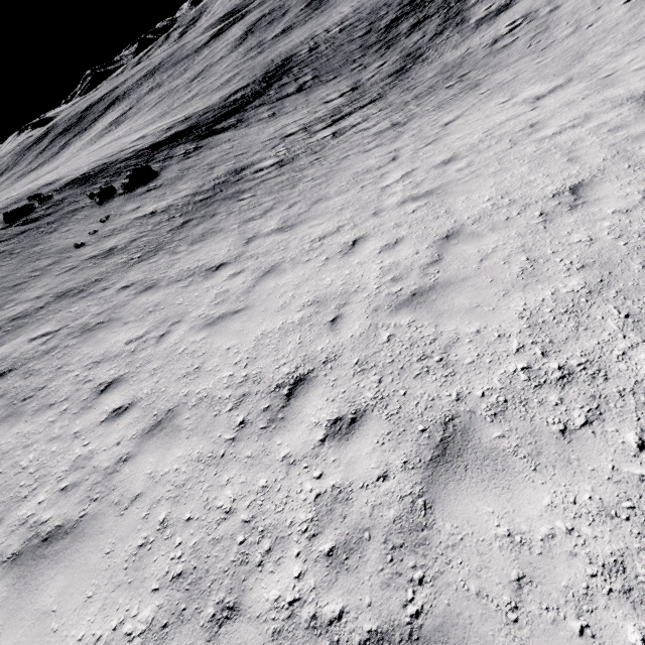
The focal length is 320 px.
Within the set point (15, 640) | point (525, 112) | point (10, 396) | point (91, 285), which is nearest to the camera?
point (15, 640)

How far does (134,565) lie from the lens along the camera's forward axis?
3377 millimetres

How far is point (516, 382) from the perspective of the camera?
339cm

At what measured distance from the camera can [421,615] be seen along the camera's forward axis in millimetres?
2320

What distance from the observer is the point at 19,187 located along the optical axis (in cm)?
5569

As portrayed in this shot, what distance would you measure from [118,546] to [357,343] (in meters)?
3.76

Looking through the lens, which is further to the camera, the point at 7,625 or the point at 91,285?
the point at 91,285

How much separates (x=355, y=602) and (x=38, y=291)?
14.8 metres

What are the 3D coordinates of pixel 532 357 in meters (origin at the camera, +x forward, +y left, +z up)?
(3.55, -2.31, -0.38)

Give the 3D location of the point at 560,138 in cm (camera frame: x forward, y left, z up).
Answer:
(741, -547, 422)

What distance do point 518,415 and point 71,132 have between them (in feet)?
351

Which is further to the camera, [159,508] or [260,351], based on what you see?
[260,351]

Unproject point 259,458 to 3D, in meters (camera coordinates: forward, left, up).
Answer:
(3.88, 0.76, -1.63)

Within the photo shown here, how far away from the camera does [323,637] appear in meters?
2.43

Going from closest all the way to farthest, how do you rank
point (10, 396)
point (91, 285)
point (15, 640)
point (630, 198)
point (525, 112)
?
point (15, 640) < point (630, 198) < point (10, 396) < point (525, 112) < point (91, 285)

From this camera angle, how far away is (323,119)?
19.3m

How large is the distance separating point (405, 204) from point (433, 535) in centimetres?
726

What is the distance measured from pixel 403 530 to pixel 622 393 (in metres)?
2.33

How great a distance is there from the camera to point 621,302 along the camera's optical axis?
3.64m

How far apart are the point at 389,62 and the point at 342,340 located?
24478 mm

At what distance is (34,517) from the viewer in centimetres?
433

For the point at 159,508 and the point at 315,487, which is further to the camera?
the point at 159,508

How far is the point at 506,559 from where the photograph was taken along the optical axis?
2375mm
